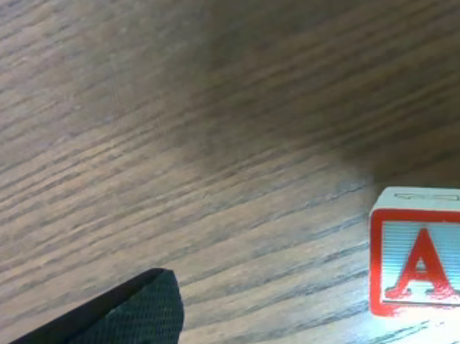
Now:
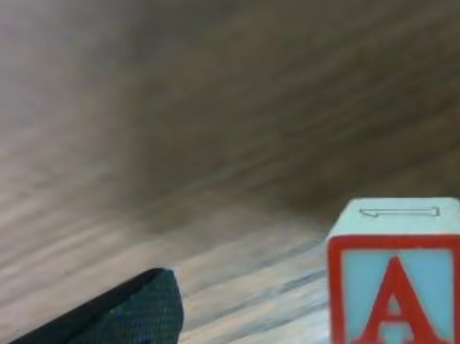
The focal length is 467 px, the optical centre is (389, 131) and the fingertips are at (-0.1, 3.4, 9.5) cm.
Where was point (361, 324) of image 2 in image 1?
[394, 282]
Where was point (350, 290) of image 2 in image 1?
[386, 254]
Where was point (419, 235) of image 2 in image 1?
[444, 211]
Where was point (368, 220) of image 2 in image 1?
[402, 200]
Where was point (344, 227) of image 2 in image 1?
[383, 203]
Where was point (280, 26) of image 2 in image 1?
[336, 42]
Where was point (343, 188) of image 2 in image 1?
[379, 178]
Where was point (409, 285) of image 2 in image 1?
[434, 250]
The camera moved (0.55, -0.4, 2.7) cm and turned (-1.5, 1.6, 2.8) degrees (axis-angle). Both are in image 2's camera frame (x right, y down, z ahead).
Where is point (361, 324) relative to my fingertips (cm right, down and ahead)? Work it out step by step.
In image 1: (394, 282)
Lens distortion: small
Without the rotation = (394, 282) rotated by (1.5, -1.6, -2.8) degrees = (388, 268)
Parallax in y = 268 - 324 = -56 px
Pixels from centre = 268 - 131 = 137 px
Depth = (focal length × move down - pixels from centre × move ahead) / parallax = (467 × (-0.4) - 137 × 2.7) / (-56) = (-186.8 - 369.9) / (-56) = -556.7 / (-56) = 9.9 cm
Right of the camera = (x - centre x) × depth / focal length = (361 - 389) × 9.9 / 467 = -0.6 cm
Down from the camera = (y - centre y) × depth / focal length = (324 - 131) × 9.9 / 467 = 4.1 cm
Offset = (right, down, depth) - fingertips = (-0.6, 4.1, 9.9) - (-0.1, 3.4, 9.5) = (-0.5, 0.7, 0.4) cm
Would closing now pinch that exact spot? yes
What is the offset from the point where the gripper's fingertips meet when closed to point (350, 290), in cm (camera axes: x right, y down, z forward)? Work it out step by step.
In image 1: (386, 254)
Lens distortion: small
Without the rotation = (386, 254) rotated by (1.5, -1.6, -2.8) degrees = (379, 241)
Parallax in y = 241 - 290 = -49 px
Pixels from centre = 241 - 131 = 110 px
Depth = (focal length × move down - pixels from centre × move ahead) / parallax = (467 × (-0.4) - 110 × 2.7) / (-49) = (-186.8 - 297) / (-49) = -483.8 / (-49) = 9.9 cm
Right of the camera = (x - centre x) × depth / focal length = (350 - 389) × 9.9 / 467 = -0.8 cm
Down from the camera = (y - centre y) × depth / focal length = (290 - 131) × 9.9 / 467 = 3.4 cm
Offset = (right, down, depth) - fingertips = (-0.8, 3.4, 9.9) - (-0.1, 3.4, 9.5) = (-0.7, 0.0, 0.4) cm
Would closing now pinch that exact spot? yes
